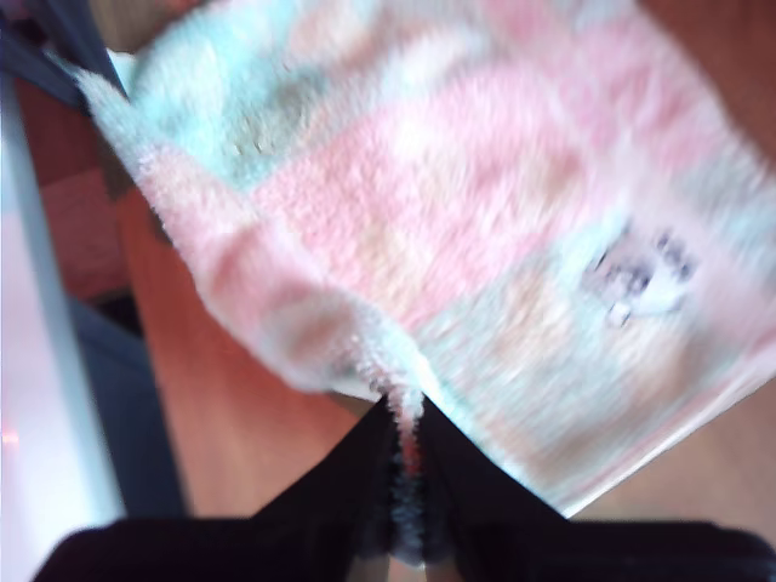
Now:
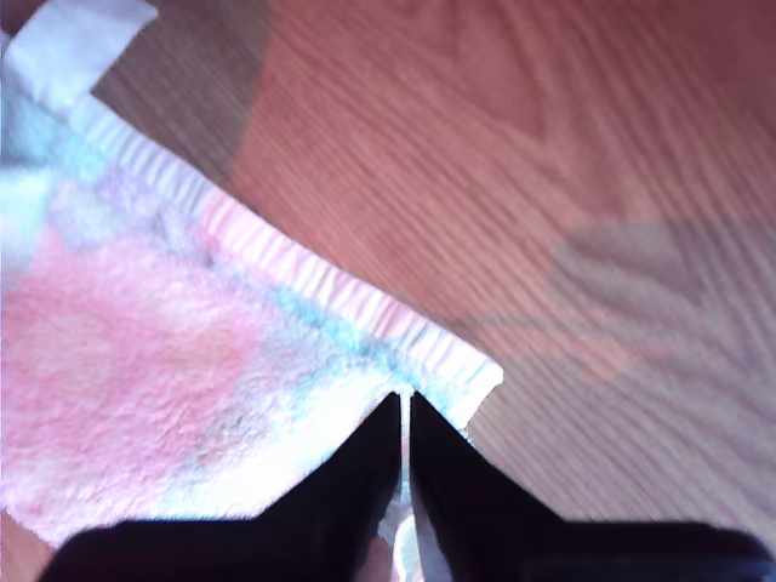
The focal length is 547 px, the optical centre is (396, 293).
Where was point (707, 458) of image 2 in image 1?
out of view
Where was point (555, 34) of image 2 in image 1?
out of view
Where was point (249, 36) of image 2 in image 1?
out of view
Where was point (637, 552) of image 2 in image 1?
on the gripper
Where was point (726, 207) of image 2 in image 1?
out of view
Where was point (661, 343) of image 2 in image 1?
out of view
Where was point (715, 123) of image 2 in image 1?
out of view
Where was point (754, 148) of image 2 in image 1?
out of view
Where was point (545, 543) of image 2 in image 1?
on the gripper
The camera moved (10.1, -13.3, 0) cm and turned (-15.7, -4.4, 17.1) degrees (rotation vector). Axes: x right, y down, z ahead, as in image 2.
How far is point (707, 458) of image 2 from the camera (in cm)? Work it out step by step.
In image 1: out of view, so can't triangulate
Estimated depth ~ 17.2 cm
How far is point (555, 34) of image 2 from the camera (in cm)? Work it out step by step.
In image 1: out of view, so can't triangulate
Estimated depth ~ 17.3 cm
